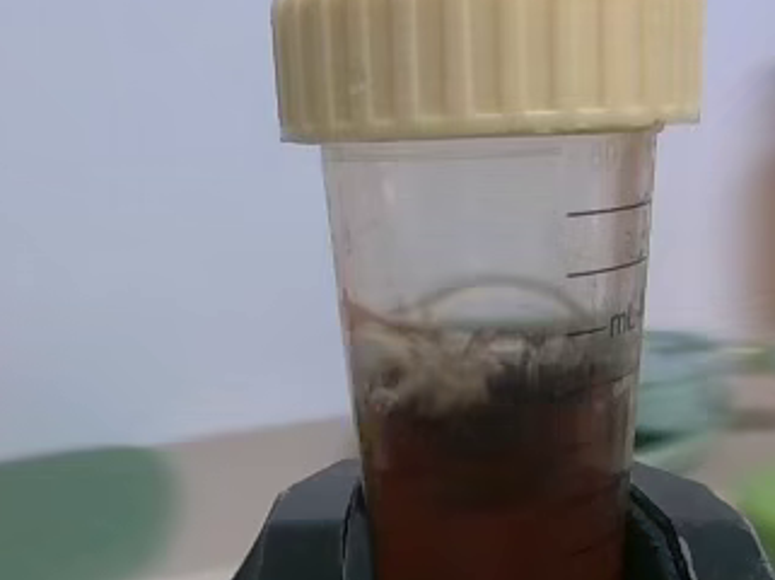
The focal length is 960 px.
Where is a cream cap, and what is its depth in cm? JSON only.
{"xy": [481, 39], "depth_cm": 6.4}
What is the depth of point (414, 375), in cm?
7.5
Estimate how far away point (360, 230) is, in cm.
7.5
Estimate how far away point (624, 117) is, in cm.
6.8
